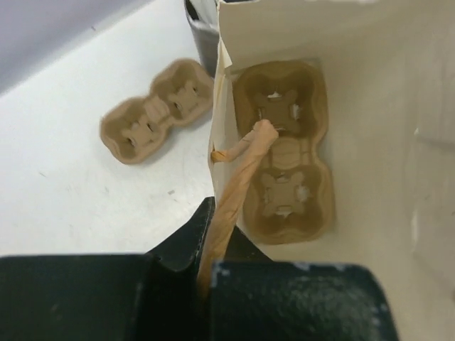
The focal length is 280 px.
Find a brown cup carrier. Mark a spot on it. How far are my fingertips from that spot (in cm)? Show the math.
Where the fingertips would meet: pixel (216, 205), depth ≈ 14.9 cm
Brown cup carrier: pixel (133, 131), depth ≈ 52.1 cm
Ahead = object depth − fingertip depth = 52.1 − 14.9 = 37.2 cm
Right of the fingertips ≈ -16.8 cm
Down from the fingertips ≈ -9.7 cm
Total distance = √(ahead² + right² + down²) = √(37.2² + (-16.8)² + (-9.7)²) = 42.0 cm
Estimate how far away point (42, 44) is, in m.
0.547
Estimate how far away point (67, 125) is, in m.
0.544
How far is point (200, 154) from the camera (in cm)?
52.1
